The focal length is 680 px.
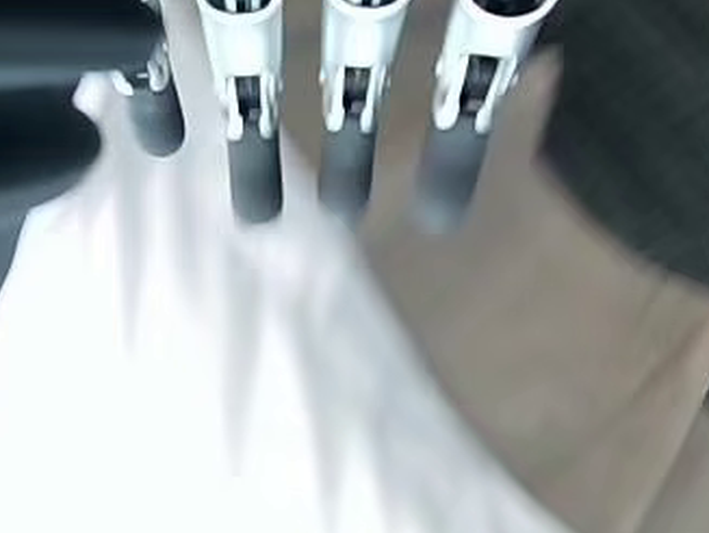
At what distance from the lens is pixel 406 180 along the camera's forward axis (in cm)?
42.0

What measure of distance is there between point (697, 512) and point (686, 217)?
394 millimetres

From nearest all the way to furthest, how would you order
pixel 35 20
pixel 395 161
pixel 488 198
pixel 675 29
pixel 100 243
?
pixel 35 20 → pixel 100 243 → pixel 395 161 → pixel 488 198 → pixel 675 29

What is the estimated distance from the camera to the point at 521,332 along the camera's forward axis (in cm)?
42.9

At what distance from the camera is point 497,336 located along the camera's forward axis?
418 mm

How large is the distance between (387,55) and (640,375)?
362 millimetres

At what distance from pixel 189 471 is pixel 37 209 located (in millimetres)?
227

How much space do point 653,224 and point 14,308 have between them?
68.8 centimetres

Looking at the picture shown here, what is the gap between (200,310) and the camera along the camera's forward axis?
268 mm

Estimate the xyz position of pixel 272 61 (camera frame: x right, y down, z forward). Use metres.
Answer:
(-0.016, -0.040, 0.134)

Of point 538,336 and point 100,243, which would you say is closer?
point 100,243

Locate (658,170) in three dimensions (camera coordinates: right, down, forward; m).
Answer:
(0.305, -0.098, 0.755)

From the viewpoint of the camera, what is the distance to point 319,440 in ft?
0.891

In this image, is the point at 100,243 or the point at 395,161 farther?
the point at 395,161

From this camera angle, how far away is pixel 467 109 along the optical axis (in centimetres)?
13.0

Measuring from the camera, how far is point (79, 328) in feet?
0.880

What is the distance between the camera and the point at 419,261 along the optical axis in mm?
410

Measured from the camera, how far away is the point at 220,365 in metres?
0.268

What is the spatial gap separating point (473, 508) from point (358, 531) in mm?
56

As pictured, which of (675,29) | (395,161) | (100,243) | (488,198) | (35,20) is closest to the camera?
(35,20)

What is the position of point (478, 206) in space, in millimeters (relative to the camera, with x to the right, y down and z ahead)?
(77, -38, 455)

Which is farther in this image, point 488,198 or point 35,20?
point 488,198

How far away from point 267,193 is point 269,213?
0.036ft
